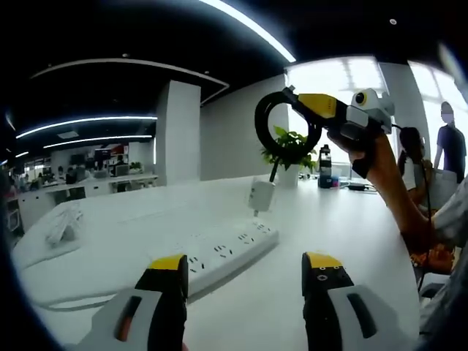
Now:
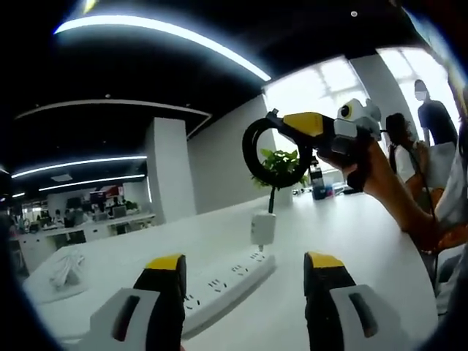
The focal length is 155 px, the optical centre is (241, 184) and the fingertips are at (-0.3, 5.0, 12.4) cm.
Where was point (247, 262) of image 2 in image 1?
[253, 231]
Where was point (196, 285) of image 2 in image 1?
[200, 249]
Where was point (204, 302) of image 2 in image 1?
[208, 267]
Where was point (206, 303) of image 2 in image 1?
[211, 268]
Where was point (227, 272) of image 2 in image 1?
[232, 239]
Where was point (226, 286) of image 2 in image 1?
[231, 252]
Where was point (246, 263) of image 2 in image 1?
[252, 233]
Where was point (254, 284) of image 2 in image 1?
[257, 255]
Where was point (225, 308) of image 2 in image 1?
[231, 273]
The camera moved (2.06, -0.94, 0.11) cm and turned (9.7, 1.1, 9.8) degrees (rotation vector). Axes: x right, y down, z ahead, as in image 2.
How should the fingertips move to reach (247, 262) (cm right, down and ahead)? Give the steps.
Match in image 1: (253, 231)
Lens distortion: small
Without the rotation = (253, 231) rotated by (-9.7, -1.1, -9.8) degrees = (261, 259)
Disparity in x = 261 - 247 = 14 px
Pixels from centre = 261 - 241 = 20 px
Depth = (focal length · move right - pixels from centre · move ahead) / disparity = (155 · 2.06 - 20 · 0.11) / 14 = (319.3 - 2.2) / 14 = 317.1 / 14 = 22.7 cm
Right of the camera ≈ 1.0 cm
Down from the camera ≈ 12.4 cm
Offset = (right, down, depth) - fingertips = (1.0, 12.4, 22.7) - (-0.3, 5.0, 12.4) = (1.3, 7.4, 10.3) cm
Between the fingers? no
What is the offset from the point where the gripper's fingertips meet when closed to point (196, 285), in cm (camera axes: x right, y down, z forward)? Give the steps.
Match in image 1: (200, 249)
Lens distortion: too large to triangulate
Depth ≈ 16.8 cm
Right of the camera ≈ -6.0 cm
Down from the camera ≈ 13.3 cm
Offset = (right, down, depth) - fingertips = (-6.0, 13.3, 16.8) - (-0.3, 5.0, 12.4) = (-5.7, 8.3, 4.4) cm
Between the fingers? no
